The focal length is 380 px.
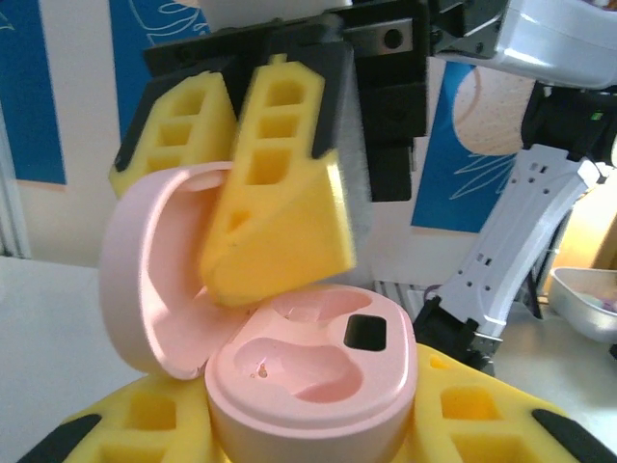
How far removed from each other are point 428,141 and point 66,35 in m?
0.626

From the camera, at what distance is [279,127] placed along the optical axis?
94 millimetres

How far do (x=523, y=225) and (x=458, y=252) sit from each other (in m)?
0.364

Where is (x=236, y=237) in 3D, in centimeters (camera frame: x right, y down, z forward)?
(-1.5, 0.2, 7.7)

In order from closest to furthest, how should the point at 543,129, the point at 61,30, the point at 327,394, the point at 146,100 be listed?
the point at 327,394, the point at 146,100, the point at 543,129, the point at 61,30

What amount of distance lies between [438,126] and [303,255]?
2.038ft

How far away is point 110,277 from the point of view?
5.8cm

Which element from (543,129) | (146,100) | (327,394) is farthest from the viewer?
(543,129)

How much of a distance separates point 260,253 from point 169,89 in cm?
6.4

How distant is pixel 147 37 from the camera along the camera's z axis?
610 mm

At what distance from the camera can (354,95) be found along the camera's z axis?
102 mm

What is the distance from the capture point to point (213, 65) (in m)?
0.114

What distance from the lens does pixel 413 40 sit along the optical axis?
117mm

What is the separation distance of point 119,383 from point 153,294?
48.0 cm

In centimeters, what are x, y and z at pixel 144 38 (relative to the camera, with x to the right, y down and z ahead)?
(-26.9, -31.1, 61.0)

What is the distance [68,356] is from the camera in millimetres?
492

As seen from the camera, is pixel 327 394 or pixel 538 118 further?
pixel 538 118

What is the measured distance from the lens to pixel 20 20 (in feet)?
1.998

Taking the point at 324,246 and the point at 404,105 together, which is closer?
the point at 324,246

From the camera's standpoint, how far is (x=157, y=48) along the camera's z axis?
12.5 cm

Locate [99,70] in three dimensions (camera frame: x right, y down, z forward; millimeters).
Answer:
(-354, -267, 633)

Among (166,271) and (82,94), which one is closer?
(166,271)
